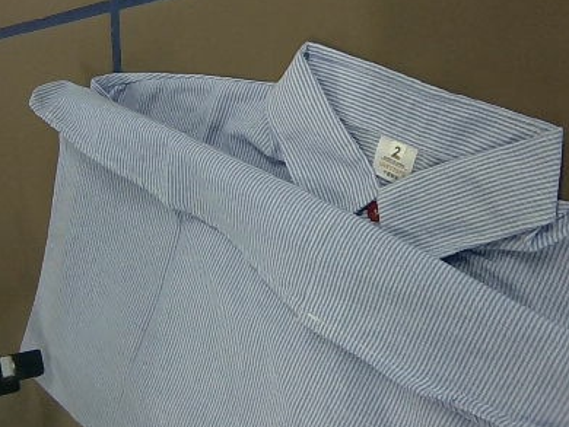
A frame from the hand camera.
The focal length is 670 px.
Where along the depth axis is the surface at (310,182), counting from the camera? Reply in plain English.
It's 41.1cm away.
Depth to the surface at (502,76), please. Reply in plain English.
Approximately 35.2cm.
Is the surface at (566,386) more than 13cm from where the picture was taken?
Yes.
How far back from the surface at (362,196) is the surface at (78,111) along the optical axis? Reply in plain English.
10.7cm.
Distance of the surface at (92,110) from the lens? Reply in plain English.
Roughly 49.2cm.
Say how far the surface at (76,249) is from the surface at (92,110). Reply in plain English.
Somewhere around 11.5cm.
